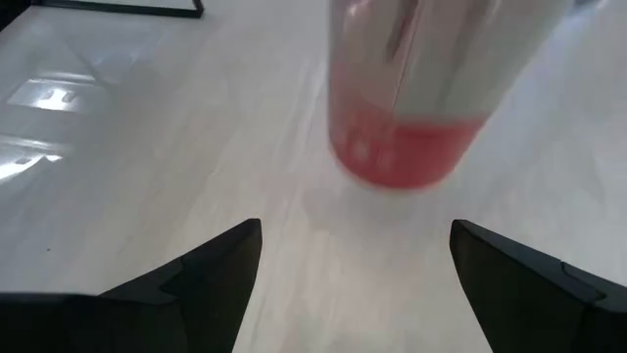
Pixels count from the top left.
Out of the spot at pixel (x=492, y=203) and the spot at pixel (x=2, y=111), the one further from the camera is the spot at pixel (x=2, y=111).
The spot at pixel (x=345, y=242) sits 18 centimetres from the camera.
Between the spot at pixel (x=24, y=129) and the spot at pixel (x=320, y=176), the one that comes first in depth is the spot at pixel (x=320, y=176).
The scene depth at the spot at pixel (x=482, y=154) is 20 centimetres.
Measured from the camera, the spot at pixel (x=149, y=241) is 19 centimetres away.
